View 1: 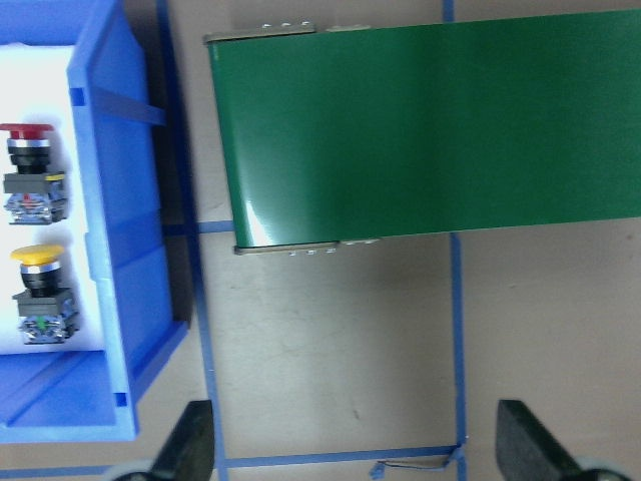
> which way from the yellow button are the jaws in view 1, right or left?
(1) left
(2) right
(2) right
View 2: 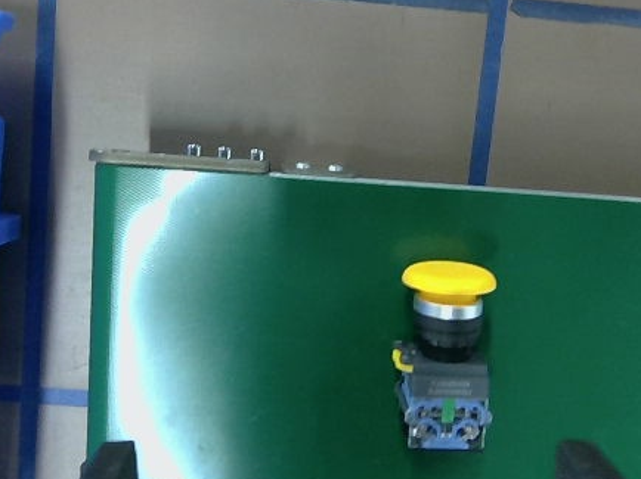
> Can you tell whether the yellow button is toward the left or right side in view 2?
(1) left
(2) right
(2) right
